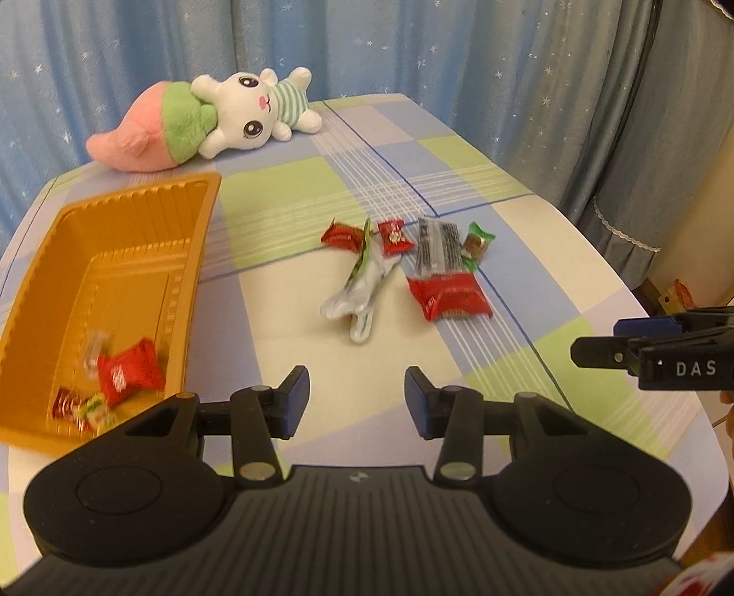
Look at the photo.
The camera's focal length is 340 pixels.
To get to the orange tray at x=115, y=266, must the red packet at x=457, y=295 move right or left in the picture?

Left.

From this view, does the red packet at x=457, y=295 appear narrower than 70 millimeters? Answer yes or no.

Yes.

